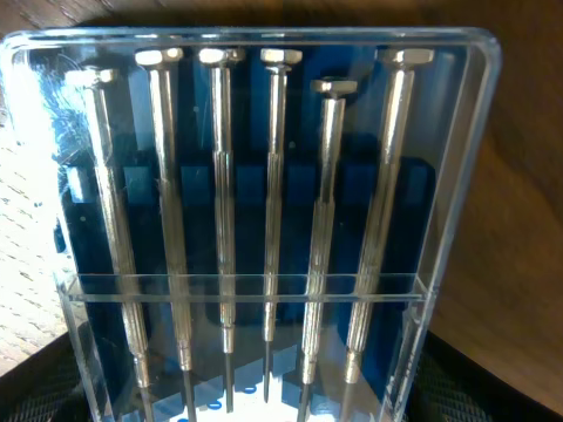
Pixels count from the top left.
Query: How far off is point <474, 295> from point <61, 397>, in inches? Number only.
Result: 3.8
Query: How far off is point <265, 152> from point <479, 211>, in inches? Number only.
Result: 2.0
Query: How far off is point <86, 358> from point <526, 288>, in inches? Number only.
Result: 4.2
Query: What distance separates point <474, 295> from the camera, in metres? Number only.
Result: 0.100
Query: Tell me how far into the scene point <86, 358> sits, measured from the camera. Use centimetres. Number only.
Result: 7.7
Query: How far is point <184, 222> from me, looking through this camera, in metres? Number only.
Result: 0.072
